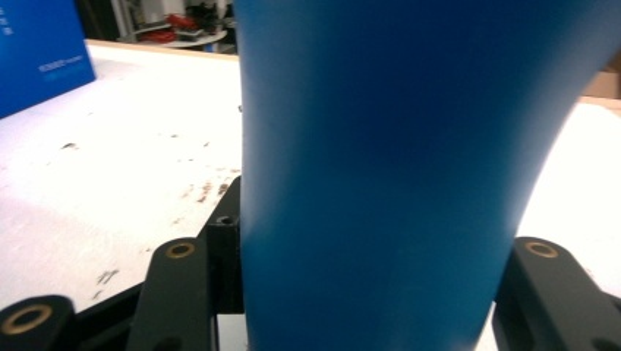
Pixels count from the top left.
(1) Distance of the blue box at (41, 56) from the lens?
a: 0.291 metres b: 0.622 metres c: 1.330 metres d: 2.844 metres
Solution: a
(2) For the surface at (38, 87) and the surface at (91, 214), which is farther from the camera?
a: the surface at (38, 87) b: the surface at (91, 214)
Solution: a
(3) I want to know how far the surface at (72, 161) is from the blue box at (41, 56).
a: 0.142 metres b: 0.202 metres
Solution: a
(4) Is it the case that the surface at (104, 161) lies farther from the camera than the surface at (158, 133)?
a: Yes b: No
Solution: b
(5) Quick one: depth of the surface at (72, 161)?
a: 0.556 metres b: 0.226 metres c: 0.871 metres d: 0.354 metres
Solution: b
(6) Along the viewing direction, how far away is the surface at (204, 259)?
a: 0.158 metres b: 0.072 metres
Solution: b
